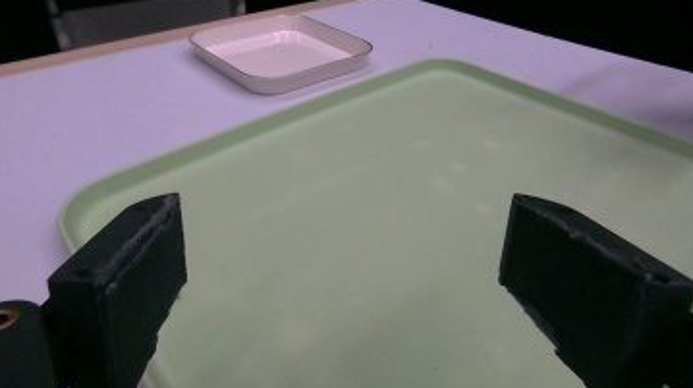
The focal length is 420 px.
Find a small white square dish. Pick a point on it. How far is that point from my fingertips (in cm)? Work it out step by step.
Where the fingertips would meet: at (342, 219), depth ~ 11.4 cm
Small white square dish: at (280, 53), depth ~ 45.8 cm
Ahead = object depth - fingertip depth = 45.8 - 11.4 = 34.4 cm
Right of the fingertips ~ -3.8 cm
Down from the fingertips ~ -15.9 cm
Straight-line distance = sqrt(ahead**2 + right**2 + down**2) = sqrt(34.4**2 + (-3.8)**2 + (-15.9)**2) = 38.1 cm
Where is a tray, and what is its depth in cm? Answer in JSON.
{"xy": [348, 321], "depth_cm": 19.2}
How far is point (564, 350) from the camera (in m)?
0.069
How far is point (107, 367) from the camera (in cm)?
6.3
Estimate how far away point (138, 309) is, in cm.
7.0
